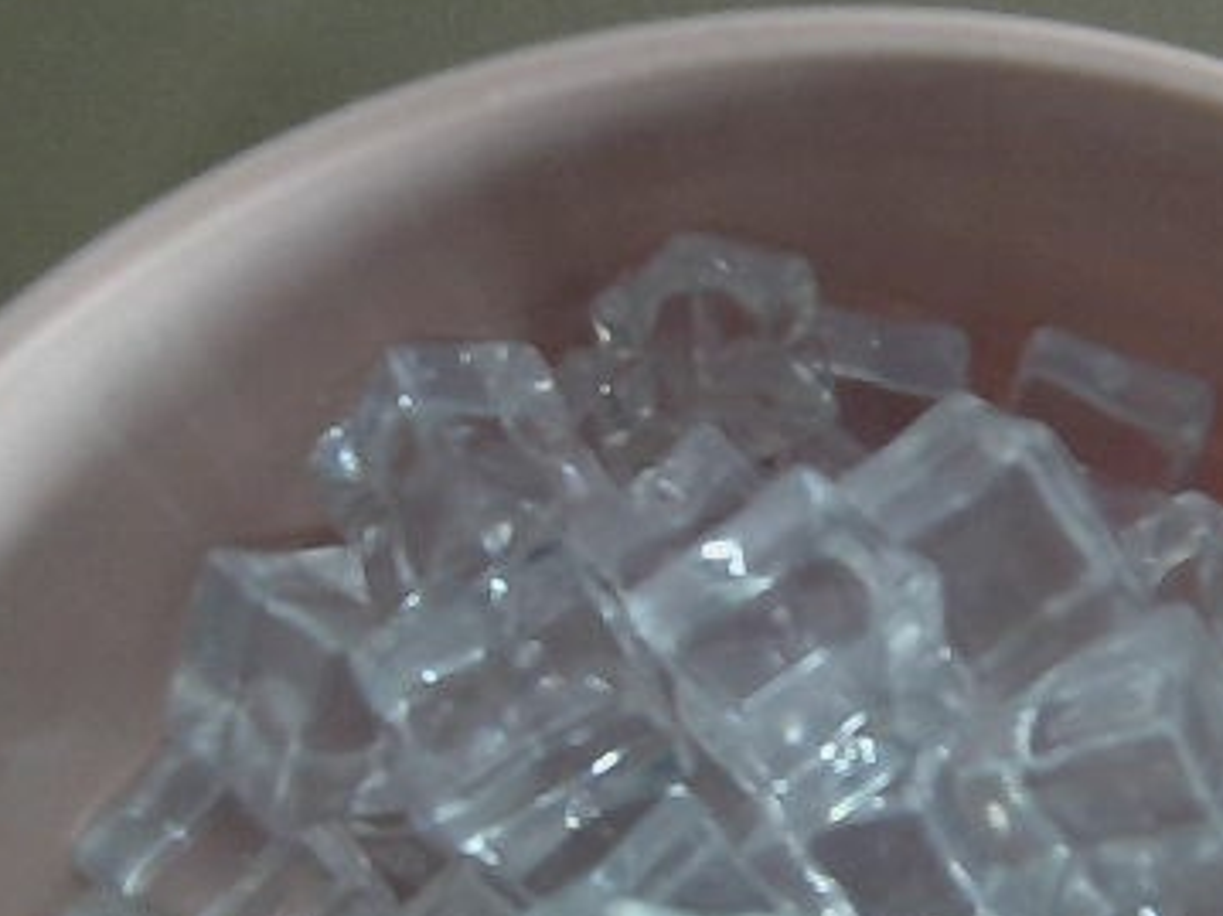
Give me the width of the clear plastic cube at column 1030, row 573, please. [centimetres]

1.6 cm

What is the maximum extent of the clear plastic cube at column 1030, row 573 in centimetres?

2.7 cm

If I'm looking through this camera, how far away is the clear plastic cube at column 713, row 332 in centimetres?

16.3 cm

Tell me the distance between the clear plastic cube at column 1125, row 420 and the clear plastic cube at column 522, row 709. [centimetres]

7.4 cm

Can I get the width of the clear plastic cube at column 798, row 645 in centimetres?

2.6 cm

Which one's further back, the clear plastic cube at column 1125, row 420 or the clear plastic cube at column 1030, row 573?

the clear plastic cube at column 1125, row 420

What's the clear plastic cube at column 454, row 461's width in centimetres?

2.6 cm

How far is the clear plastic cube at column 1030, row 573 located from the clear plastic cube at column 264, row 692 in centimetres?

8.0 cm

